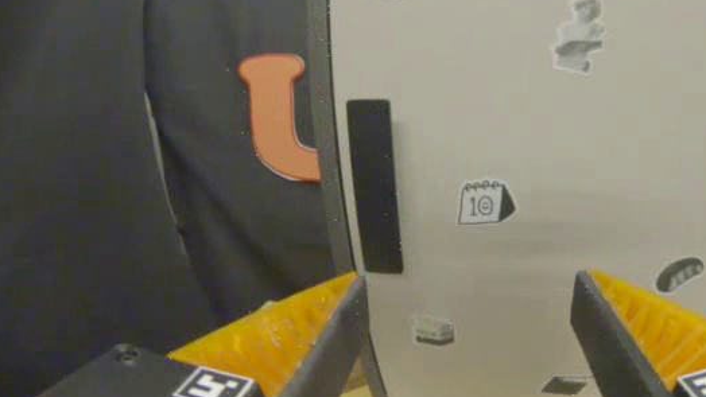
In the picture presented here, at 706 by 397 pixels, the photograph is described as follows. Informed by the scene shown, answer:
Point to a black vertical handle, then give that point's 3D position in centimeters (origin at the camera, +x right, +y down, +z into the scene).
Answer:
[375,185], at (1.6, -1.1, 32.7)

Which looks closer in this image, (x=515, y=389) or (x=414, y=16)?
(x=414, y=16)

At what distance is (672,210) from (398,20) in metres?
0.261

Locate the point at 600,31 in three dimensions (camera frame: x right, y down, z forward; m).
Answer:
(0.160, -0.124, 0.236)

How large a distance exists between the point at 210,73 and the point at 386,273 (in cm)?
80.7

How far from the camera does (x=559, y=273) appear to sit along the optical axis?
31.7 cm

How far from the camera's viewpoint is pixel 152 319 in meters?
1.040

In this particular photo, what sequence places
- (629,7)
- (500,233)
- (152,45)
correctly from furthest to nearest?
1. (152,45)
2. (500,233)
3. (629,7)

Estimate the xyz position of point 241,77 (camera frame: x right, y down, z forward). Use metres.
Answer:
(-0.262, -0.299, 0.948)

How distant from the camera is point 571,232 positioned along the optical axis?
30.0 centimetres

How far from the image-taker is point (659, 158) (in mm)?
256

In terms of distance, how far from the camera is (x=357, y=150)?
321mm

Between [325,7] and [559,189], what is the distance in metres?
0.228

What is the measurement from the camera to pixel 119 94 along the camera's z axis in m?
0.929

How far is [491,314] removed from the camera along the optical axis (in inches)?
13.88

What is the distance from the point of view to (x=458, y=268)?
1.115ft

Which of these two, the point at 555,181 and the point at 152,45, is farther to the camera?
the point at 152,45

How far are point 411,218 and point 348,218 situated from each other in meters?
0.050

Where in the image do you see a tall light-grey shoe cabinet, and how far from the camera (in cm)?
(551, 92), 26.4 cm
